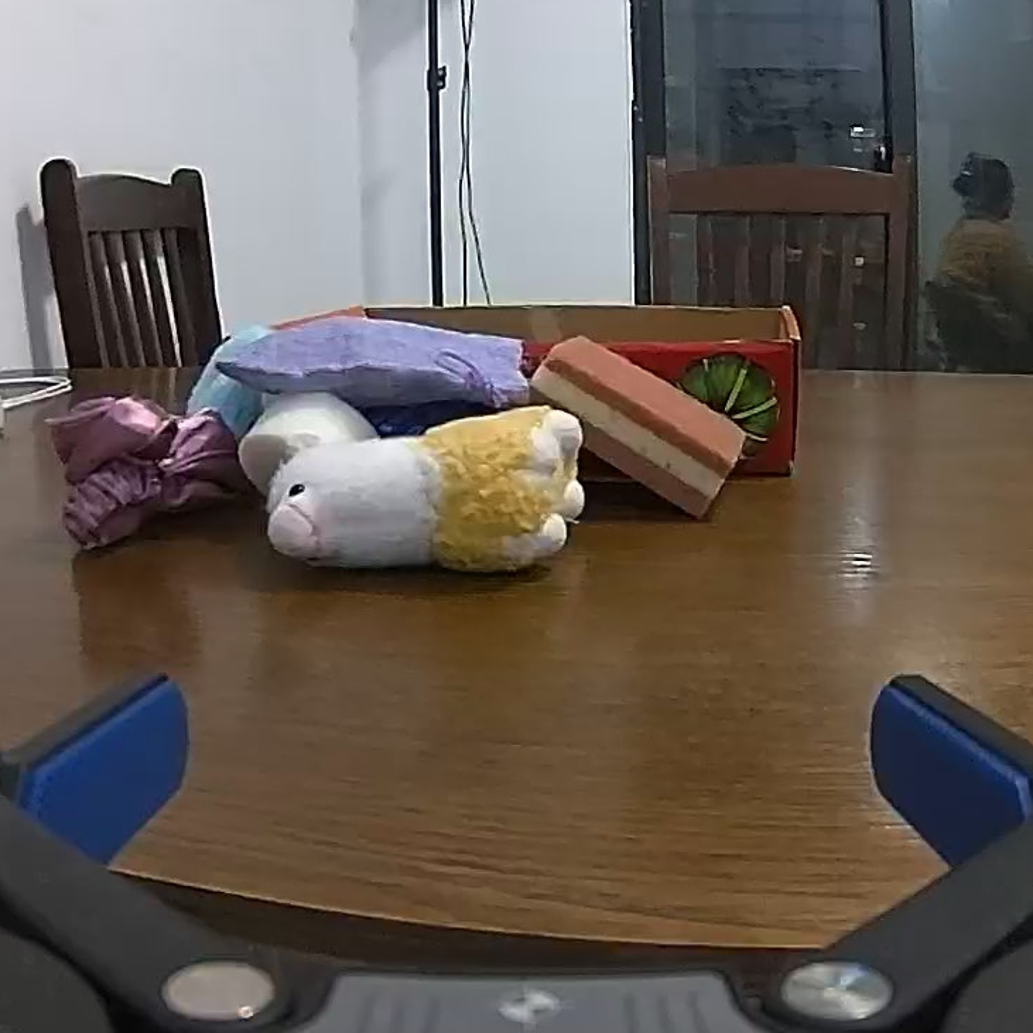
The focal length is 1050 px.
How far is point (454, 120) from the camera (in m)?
2.16
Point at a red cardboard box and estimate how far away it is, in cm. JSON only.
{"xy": [744, 379], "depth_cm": 53.2}
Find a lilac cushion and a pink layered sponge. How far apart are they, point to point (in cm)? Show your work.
Lilac cushion: pixel (376, 361), depth ≈ 45.2 cm
Pink layered sponge: pixel (640, 424), depth ≈ 46.8 cm
Difference across the image ≈ 11.9 cm
Depth difference = 46.8 − 45.2 = 1.6 cm
Distance = √(difference across the image² + depth difference²) = √(11.9² + 1.6²) = 12.0 cm
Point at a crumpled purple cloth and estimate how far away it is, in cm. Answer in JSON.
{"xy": [143, 467], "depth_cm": 43.5}
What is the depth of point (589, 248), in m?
2.22
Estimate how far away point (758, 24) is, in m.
2.19
